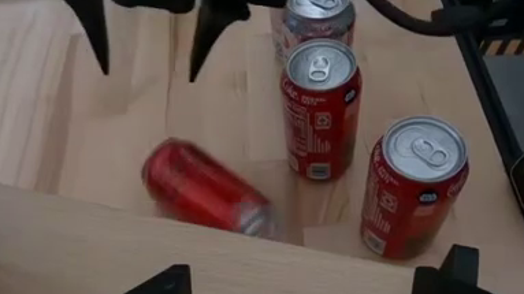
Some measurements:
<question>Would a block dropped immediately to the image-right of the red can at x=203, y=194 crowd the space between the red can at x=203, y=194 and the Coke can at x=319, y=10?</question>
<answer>yes</answer>
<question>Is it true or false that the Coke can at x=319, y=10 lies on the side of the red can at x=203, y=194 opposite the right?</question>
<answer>false</answer>
